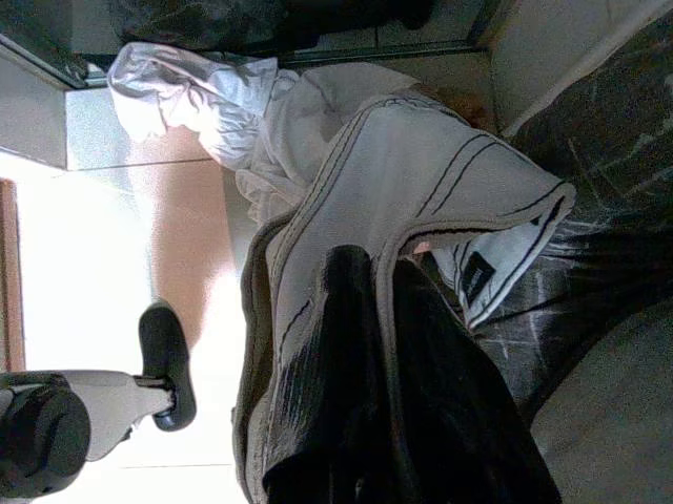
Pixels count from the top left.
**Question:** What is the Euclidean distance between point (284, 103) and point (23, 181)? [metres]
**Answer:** 0.448 m

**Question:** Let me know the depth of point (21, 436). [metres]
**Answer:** 0.305 m

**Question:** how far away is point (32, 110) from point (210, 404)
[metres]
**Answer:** 0.506 m

